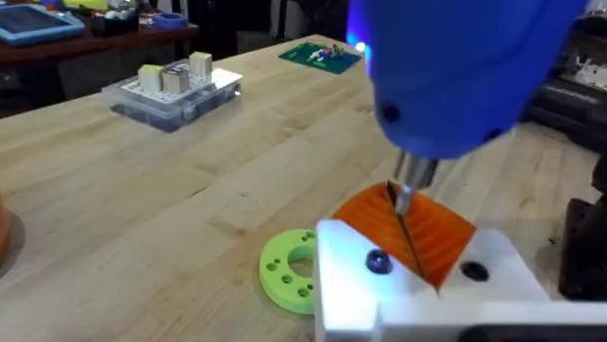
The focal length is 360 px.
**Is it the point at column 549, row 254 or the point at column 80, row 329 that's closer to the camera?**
The point at column 80, row 329

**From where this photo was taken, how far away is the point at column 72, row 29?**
1.167 m

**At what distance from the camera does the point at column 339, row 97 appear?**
0.740 m

